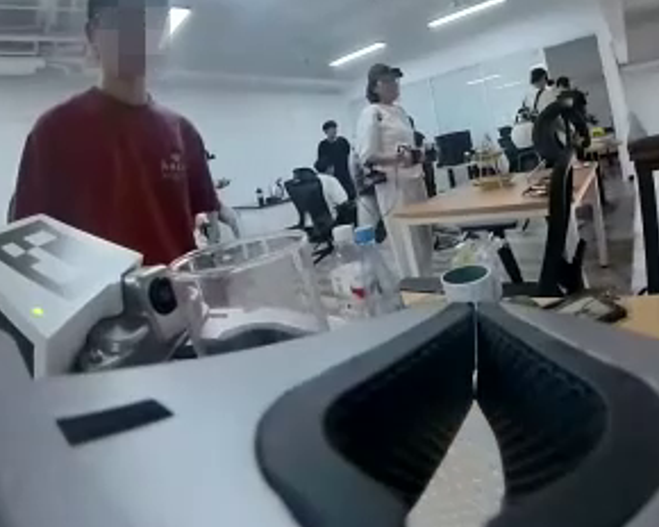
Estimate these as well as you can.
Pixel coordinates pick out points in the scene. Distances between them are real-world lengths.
Give me the direct distance from the spot at (501, 101) to the spot at (535, 1). A rough figure will do.
The Euclidean distance from the spot at (501, 101) to the spot at (535, 1) measures 1.7 m.
What's the distance between the spot at (462, 146) and the spot at (451, 7)? A rough figure will do.
The distance from the spot at (462, 146) to the spot at (451, 7) is 2.6 m.
Give me the range from the camera to the spot at (532, 30). A rough figure will do.
The spot at (532, 30) appears at a camera distance of 3.6 m.
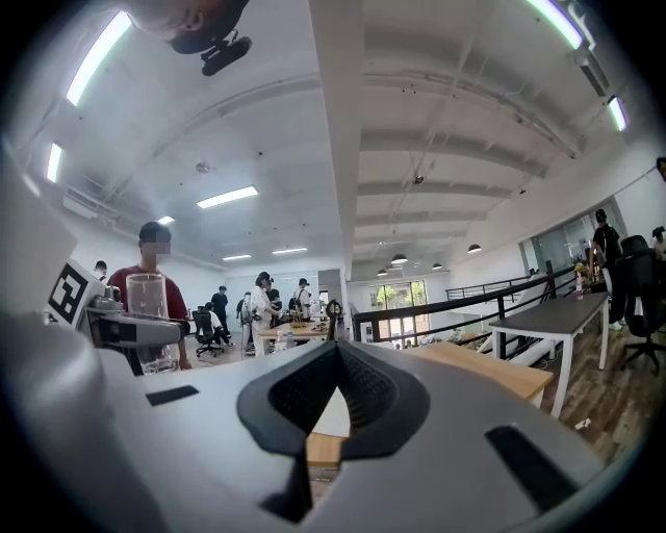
Give me the direct distance from the spot at (248, 225) to the spot at (469, 211). A rough figure will do.
The Euclidean distance from the spot at (248, 225) to the spot at (469, 211) measures 7.8 m.
What's the distance between the spot at (433, 154) and the spot at (394, 217)? A rough figure will do.
The distance from the spot at (433, 154) to the spot at (394, 217) is 2.5 m.
Give me the range from the camera to the spot at (327, 138). A rough figure will do.
The spot at (327, 138) appears at a camera distance of 2.2 m.
